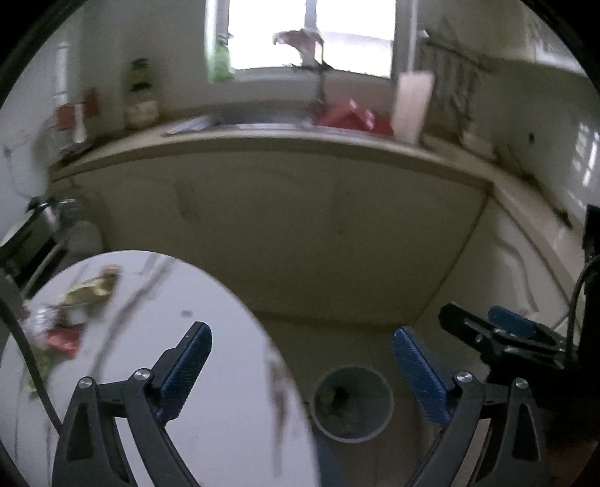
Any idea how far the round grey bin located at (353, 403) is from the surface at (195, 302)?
0.772 m.

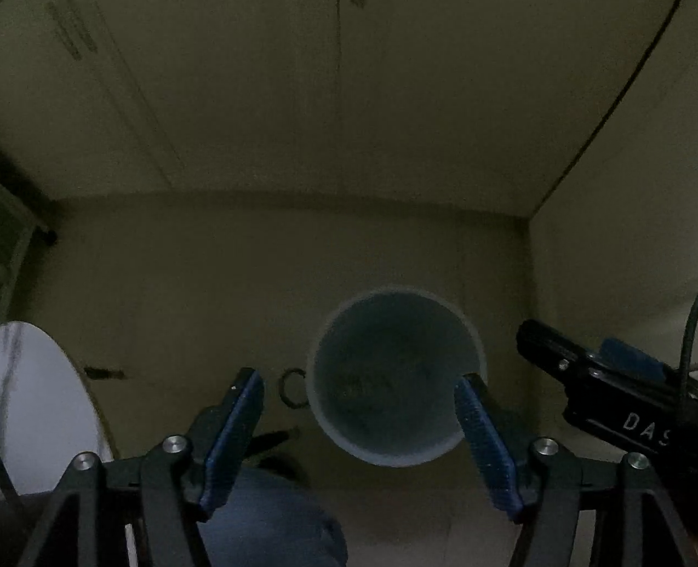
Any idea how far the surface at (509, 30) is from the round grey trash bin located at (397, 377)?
0.556 m.

